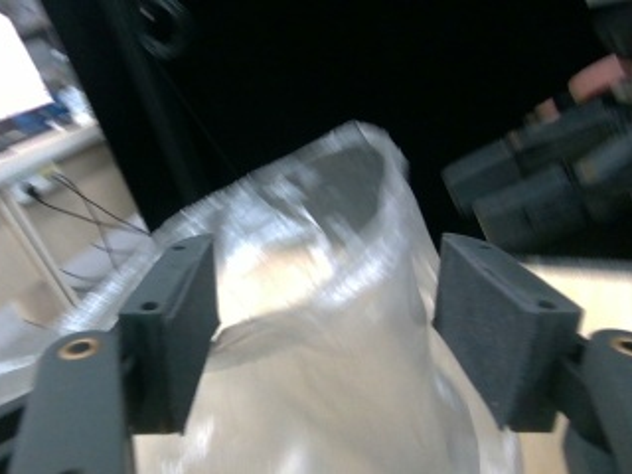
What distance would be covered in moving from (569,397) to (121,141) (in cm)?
147.3

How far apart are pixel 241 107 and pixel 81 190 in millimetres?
699

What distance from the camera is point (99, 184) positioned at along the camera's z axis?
1.543 m

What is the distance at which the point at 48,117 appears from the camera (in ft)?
5.202

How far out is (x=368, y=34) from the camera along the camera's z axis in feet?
3.220

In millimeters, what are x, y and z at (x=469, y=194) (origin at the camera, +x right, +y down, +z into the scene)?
(92, -26, 262)

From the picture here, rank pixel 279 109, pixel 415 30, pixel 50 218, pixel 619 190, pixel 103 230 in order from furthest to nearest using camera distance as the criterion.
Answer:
pixel 103 230 → pixel 50 218 → pixel 279 109 → pixel 415 30 → pixel 619 190

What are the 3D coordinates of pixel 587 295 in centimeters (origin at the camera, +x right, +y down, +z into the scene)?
(25.3, 5.5, 41.2)

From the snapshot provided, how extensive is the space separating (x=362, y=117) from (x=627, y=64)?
913 mm

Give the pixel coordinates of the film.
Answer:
(320, 297)

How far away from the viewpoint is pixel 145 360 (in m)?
0.072

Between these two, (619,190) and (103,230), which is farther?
(103,230)

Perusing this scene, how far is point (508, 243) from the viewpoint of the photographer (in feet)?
0.652

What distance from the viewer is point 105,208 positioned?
5.165 feet

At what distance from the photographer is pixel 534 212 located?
0.637 feet

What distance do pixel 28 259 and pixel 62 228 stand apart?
14.9cm

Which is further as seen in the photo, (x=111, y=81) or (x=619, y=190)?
(x=111, y=81)

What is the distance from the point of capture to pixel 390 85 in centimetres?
102.5
